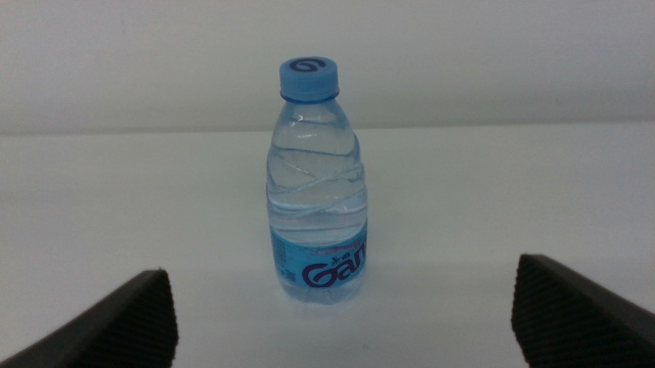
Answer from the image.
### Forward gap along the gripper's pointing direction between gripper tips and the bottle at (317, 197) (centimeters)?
14.3 centimeters

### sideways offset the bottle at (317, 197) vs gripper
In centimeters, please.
Left 1.1 centimeters

